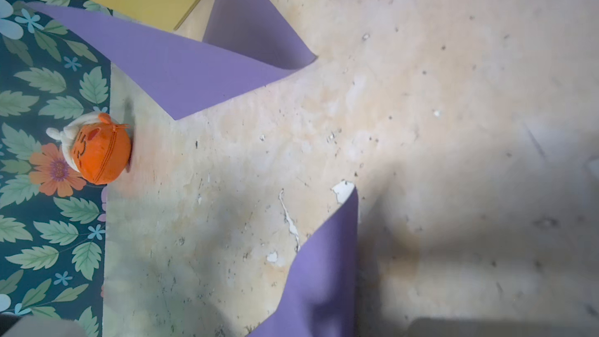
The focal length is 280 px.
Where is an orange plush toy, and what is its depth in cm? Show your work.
Pixel: (95, 140)
Edge pixels: (68, 163), (123, 125)
Size in the image = sqrt((123 - 68)^2 + (163 - 125)^2) = 67 px
Actual size: about 9.9 cm
Distance from the camera = focal length * actual size / size in the image = 280 * 9.9 / 67 = 41.4 cm
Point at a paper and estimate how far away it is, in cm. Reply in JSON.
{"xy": [307, 329], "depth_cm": 11.7}
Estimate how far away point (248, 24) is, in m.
0.184
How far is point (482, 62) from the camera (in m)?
0.085
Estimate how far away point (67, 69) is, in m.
0.601
